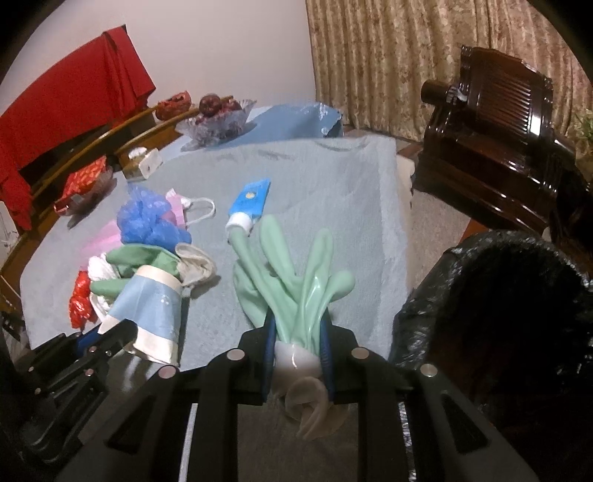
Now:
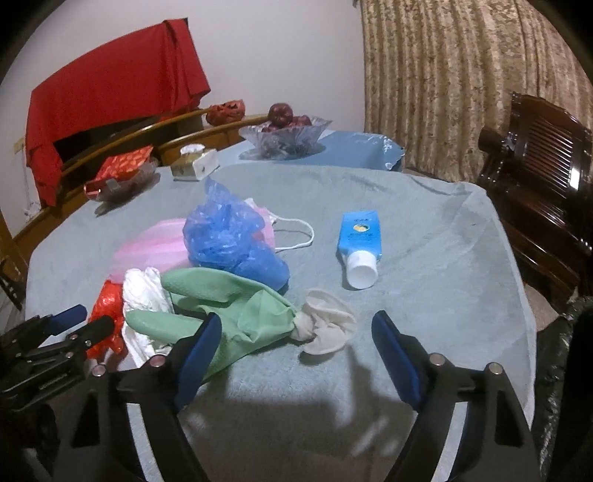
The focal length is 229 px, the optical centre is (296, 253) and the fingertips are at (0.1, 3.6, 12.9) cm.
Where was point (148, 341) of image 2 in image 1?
[104, 299]
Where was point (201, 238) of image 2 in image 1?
[125, 227]
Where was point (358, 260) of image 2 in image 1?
[231, 220]
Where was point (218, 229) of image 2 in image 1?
[135, 218]
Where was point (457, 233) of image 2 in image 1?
[343, 183]
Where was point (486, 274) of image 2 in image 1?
[359, 213]
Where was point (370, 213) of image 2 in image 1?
[265, 180]
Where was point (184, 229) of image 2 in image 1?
[117, 223]
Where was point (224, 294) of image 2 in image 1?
[142, 258]
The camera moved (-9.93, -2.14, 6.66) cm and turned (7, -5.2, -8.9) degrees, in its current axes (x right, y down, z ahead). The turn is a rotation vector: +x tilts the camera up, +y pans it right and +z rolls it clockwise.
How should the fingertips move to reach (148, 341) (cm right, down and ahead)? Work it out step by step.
In image 1: (104, 299)
Lens distortion: too large to triangulate
Depth by eye ≈ 13.3 cm
Right of the camera ≈ -10.9 cm
Down from the camera ≈ 6.5 cm
From the fingertips = (right, down, depth) - fingertips = (-10.9, 6.5, 13.3) - (0.1, 3.6, 12.9) = (-11.0, 2.9, 0.4) cm
Would closing now pinch that exact spot? no
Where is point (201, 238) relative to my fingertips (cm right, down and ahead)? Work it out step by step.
In image 1: (125, 227)
Lens distortion: too large to triangulate
Depth by eye ≈ 16.0 cm
Right of the camera ≈ -7.1 cm
Down from the camera ≈ -1.1 cm
From the fingertips = (right, down, depth) - fingertips = (-7.1, -1.1, 16.0) - (0.1, 3.6, 12.9) = (-7.2, -4.7, 3.1) cm
Would closing now pinch that exact spot? no
